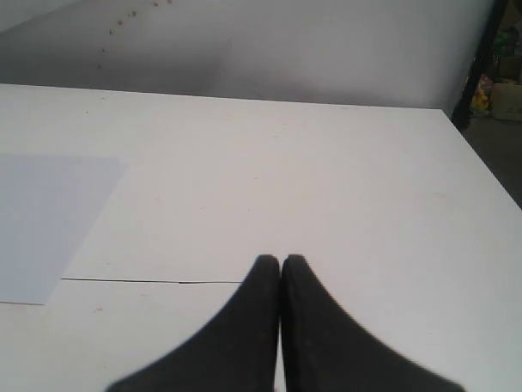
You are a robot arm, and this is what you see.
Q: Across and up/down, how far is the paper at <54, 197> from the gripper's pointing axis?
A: Move 8.7 in left and 3.4 in down.
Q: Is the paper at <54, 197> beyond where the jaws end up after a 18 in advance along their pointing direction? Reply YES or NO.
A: NO
